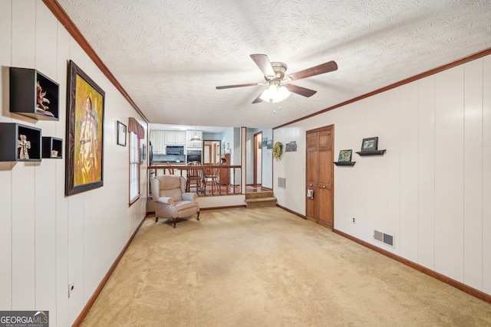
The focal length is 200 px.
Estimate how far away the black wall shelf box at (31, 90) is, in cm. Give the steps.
Opposite edges: (34, 68), (34, 118)
Physical span ≈ 25.3 cm
Span in pixels = 118 - 68 = 50 px
Distance = focal length × physical span / span in pixels = 200 × 25.3 / 50 = 101.2 cm
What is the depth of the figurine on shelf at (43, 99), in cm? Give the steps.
Opposite edges: (37, 81), (47, 115)
Physical span ≈ 20.0 cm
Span in pixels = √((47 - 37)² + (115 - 81)²) = 35 px
Distance = focal length × physical span / span in pixels = 200 × 20.0 / 35 = 114.3 cm
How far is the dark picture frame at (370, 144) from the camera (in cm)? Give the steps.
Opposite edges: (361, 144), (377, 144)
Physical span ≈ 25.8 cm
Span in pixels = 377 - 361 = 16 px
Distance = focal length × physical span / span in pixels = 200 × 25.8 / 16 = 322.5 cm
